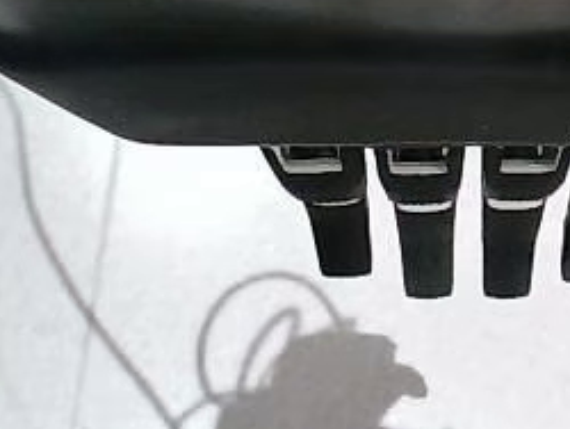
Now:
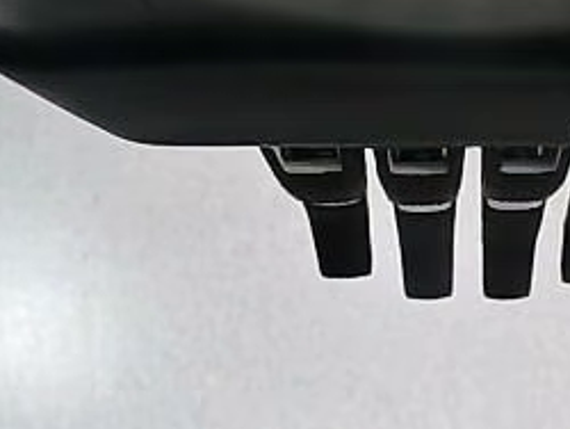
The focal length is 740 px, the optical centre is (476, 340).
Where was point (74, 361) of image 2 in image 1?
[291, 246]
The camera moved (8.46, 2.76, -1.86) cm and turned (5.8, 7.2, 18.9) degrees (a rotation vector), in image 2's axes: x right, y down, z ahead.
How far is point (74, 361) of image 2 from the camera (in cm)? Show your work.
In image 1: (291, 246)
Lens distortion: small
Corrected for the turn = (291, 246) rotated by (-5.8, -7.2, -18.9) degrees = (182, 401)
Disparity in x = 182 - 74 = 108 px
Pixels from centre = 182 - 476 = -294 px
Depth = (focal length × move right - pixels from centre × move ahead) / disparity = (740 × 8.46 - (-294) × (-1.86)) / 108 = (6260.4 - 546.84) / 108 = 5713.56 / 108 = 52.9 cm
